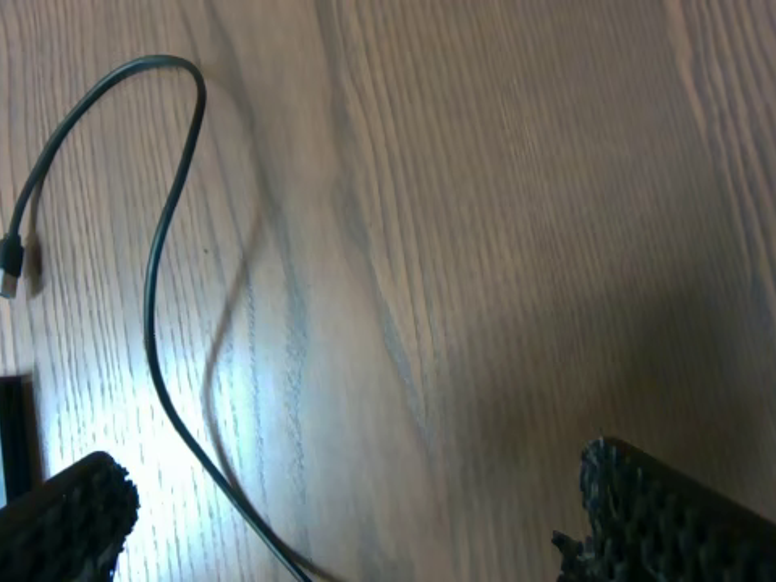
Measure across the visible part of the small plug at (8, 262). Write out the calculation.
Real span ≈ 3.3 cm
Endpoints: (7, 298), (10, 237)
Span in pixels = √((10 − 7)² + (298 − 237)²) = 61 px
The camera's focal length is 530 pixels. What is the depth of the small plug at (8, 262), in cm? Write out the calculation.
Depth = focal length × real span / span in pixels = 530 × 3.3 / 61 = 28.7 cm
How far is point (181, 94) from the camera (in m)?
0.298
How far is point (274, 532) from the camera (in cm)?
26.1
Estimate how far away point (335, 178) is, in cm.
28.7
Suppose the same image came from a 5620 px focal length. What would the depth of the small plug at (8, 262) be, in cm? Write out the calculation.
Depth = focal length × real span / span in pixels = 5620 × 3.3 / 61 = 304.0 cm
